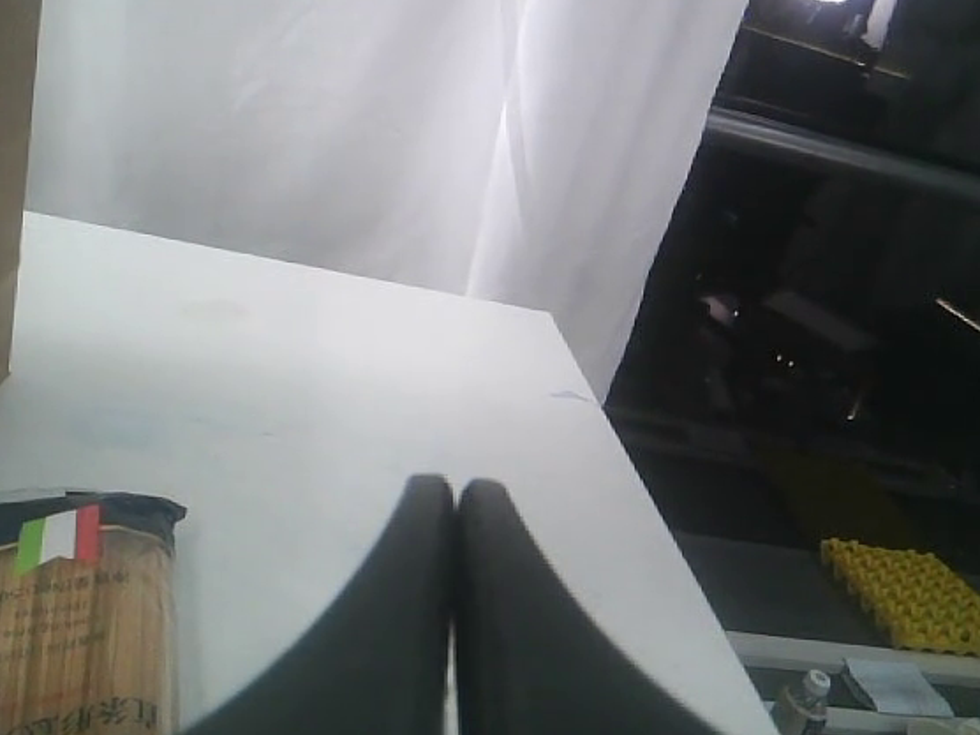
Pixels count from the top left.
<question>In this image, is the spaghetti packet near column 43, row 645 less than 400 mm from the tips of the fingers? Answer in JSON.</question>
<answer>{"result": true}</answer>
